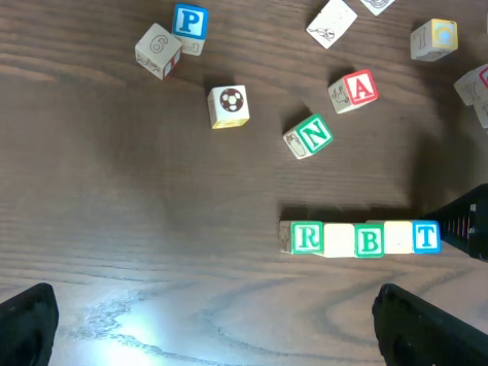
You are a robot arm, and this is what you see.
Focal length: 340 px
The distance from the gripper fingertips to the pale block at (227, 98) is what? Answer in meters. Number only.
0.228
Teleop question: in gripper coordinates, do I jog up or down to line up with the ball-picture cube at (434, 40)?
up
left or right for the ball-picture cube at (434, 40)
right
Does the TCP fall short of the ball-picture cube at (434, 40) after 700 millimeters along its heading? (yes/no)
No.
